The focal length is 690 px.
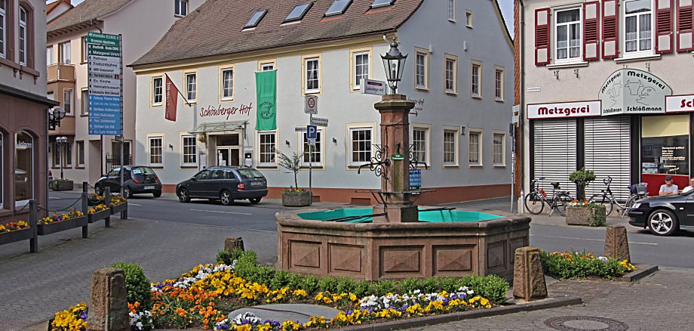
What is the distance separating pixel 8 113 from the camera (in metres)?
16.0

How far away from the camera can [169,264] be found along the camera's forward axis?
39.9ft

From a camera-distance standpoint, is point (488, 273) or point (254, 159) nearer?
point (488, 273)

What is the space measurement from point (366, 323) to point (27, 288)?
549 cm

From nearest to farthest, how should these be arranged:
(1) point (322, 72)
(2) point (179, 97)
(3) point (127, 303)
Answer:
(3) point (127, 303) → (1) point (322, 72) → (2) point (179, 97)

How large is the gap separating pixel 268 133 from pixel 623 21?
52.4 ft

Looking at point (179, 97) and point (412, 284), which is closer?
point (412, 284)

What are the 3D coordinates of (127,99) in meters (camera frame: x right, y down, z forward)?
(-12.88, -3.86, 40.34)

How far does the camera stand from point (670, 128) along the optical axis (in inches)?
822

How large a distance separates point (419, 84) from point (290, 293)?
2078 centimetres

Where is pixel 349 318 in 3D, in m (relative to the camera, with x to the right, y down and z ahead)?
(0.03, 1.58, 7.11)

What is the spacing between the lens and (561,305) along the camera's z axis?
329 inches

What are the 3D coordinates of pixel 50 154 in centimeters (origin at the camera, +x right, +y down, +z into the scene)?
(-1897, -70, 4403)

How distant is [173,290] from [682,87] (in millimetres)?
17404

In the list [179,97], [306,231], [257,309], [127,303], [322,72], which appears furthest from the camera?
[179,97]

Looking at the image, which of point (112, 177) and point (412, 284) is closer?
point (412, 284)

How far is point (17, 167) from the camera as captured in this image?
17000 mm

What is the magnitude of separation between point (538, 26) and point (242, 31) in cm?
1587

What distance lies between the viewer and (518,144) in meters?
23.8

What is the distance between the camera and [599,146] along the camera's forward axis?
22.2 meters

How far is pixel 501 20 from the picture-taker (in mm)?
33875

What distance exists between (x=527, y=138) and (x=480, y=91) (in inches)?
355

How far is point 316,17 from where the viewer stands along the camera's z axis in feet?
102
